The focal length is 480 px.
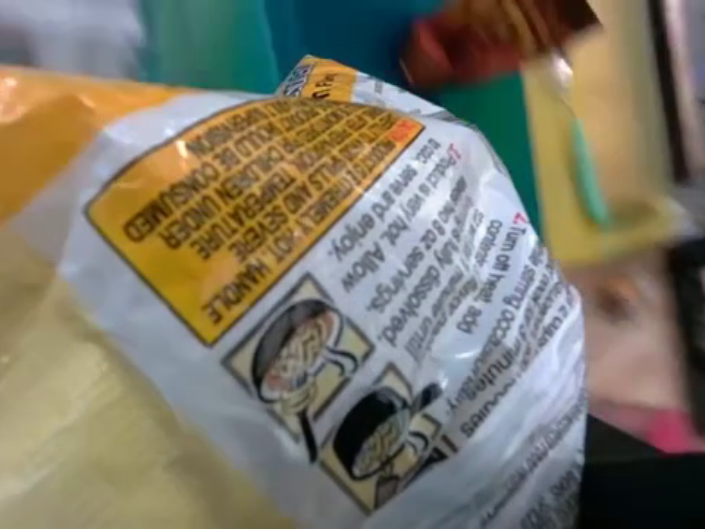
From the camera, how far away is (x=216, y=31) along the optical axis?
26.8 centimetres

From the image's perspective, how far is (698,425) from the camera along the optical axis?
62.9 centimetres

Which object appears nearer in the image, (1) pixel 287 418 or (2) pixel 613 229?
(1) pixel 287 418

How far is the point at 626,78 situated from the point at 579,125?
0.13 m

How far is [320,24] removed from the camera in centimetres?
31.2

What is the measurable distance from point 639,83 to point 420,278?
2.151ft

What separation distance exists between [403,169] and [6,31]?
0.20 metres

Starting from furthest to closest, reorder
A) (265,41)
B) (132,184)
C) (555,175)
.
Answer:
1. (555,175)
2. (265,41)
3. (132,184)

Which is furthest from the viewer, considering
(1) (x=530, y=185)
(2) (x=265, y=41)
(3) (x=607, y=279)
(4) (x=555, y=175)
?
(3) (x=607, y=279)

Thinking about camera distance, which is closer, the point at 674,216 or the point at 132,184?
the point at 132,184

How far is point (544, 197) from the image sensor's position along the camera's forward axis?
46.1 cm

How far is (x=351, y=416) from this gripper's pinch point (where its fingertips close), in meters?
0.05

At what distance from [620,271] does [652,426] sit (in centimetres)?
16.9

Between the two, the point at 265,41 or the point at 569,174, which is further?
the point at 569,174

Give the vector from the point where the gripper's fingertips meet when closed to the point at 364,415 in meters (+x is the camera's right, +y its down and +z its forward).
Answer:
(-0.003, -0.001, -0.050)

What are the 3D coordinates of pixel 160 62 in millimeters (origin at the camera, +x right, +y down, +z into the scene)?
(-102, -107, 248)

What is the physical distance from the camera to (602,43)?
1.773 ft

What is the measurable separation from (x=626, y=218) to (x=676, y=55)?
29.9 centimetres

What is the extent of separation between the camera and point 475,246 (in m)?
0.07

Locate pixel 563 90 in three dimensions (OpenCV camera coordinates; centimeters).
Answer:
(21.1, -17.5, 48.8)

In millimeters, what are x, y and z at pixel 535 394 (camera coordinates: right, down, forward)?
(27, 19, 71)

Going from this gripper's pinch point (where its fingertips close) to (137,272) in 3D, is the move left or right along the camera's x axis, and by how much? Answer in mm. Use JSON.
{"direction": "left", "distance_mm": 30}

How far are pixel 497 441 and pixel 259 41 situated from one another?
0.903 ft

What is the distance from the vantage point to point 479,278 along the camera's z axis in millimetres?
68

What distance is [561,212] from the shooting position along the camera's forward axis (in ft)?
1.56

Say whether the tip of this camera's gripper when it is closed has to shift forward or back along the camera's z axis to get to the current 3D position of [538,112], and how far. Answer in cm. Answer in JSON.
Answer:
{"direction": "forward", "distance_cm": 35.1}

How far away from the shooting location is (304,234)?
6.0 cm
